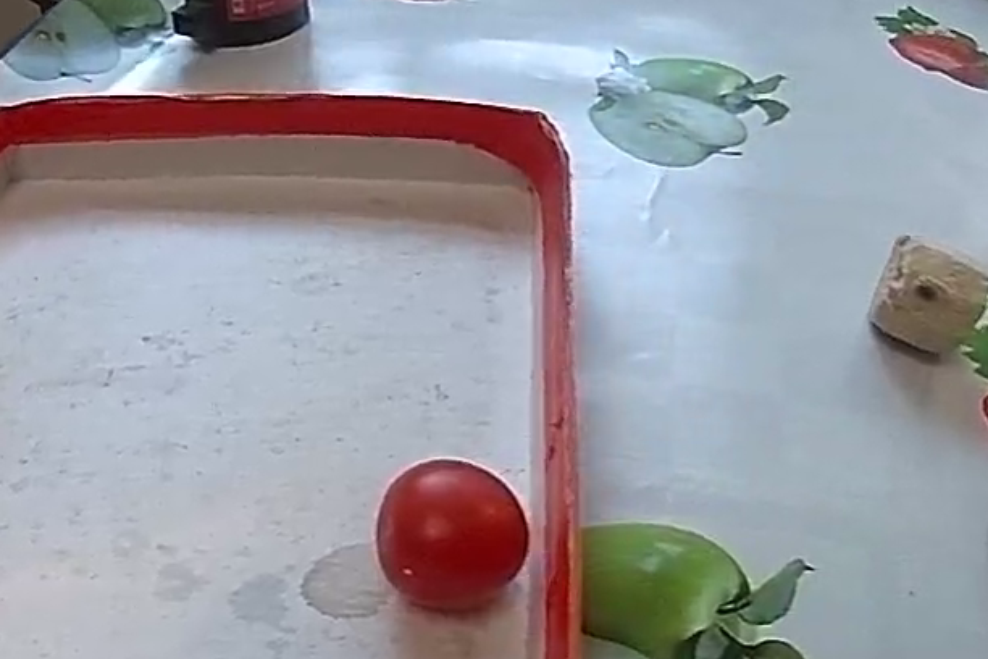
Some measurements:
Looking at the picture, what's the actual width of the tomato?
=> about 0.032m
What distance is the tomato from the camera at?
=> about 0.205m
